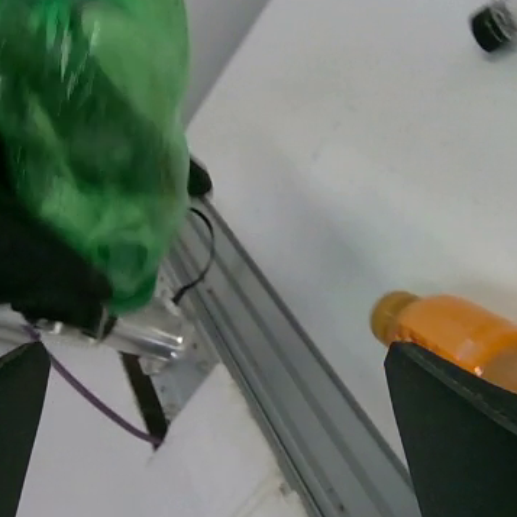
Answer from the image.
> Which side edge, right or left, would the black cap @ (491, 36) leave the frame through if it took the longest horizontal path out?
left
> After spinning the image half a turn, is the black cap @ (491, 36) on the left-hand side?
yes
